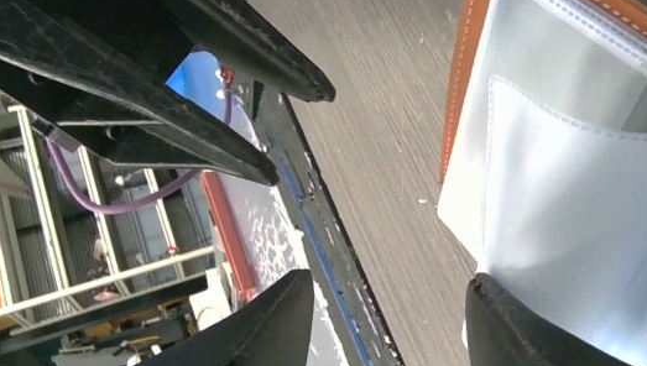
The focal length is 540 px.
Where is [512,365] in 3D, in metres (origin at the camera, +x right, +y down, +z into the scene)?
(0.032, 0.030, 0.084)

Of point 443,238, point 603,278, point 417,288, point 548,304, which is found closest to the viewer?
point 603,278

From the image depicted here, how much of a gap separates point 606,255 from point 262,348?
0.09 meters

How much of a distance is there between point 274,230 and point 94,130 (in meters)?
0.38

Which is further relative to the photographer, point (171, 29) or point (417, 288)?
point (417, 288)

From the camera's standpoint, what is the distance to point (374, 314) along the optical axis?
0.34 meters

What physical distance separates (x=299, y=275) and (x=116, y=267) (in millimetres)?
4165

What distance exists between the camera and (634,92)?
10.6 cm

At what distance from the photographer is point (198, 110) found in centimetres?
15.6

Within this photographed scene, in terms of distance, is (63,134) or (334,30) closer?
(63,134)

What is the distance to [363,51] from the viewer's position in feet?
0.84

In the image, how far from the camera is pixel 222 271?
106.6 cm

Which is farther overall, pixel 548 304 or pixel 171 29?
pixel 171 29

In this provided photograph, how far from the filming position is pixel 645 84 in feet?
0.34

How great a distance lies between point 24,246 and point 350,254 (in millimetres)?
4370

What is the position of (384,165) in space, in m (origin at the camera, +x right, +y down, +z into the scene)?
(0.031, -0.009, 0.268)

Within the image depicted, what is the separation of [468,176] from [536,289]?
0.138 feet

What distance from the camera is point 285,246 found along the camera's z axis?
1.747 feet

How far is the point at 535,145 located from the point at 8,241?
4562 mm

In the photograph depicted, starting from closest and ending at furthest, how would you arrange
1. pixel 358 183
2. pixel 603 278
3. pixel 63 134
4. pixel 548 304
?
1. pixel 603 278
2. pixel 548 304
3. pixel 63 134
4. pixel 358 183

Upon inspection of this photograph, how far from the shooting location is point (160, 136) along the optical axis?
0.19 m

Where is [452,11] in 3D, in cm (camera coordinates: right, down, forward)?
(4.4, -5.8, 18.1)

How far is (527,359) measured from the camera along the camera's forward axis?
8.0 cm
